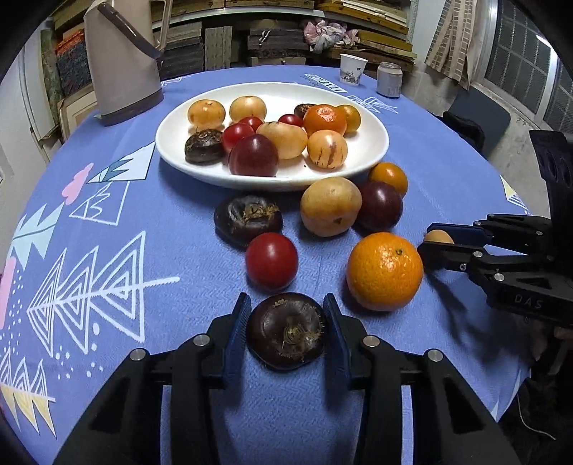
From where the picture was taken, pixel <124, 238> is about 14.6 cm away.
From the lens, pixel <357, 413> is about 9.1 cm away.
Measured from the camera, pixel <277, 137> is 16.8 cm away.
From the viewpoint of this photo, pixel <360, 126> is 24.2 cm away.
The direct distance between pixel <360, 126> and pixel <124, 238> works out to 28.7 cm.
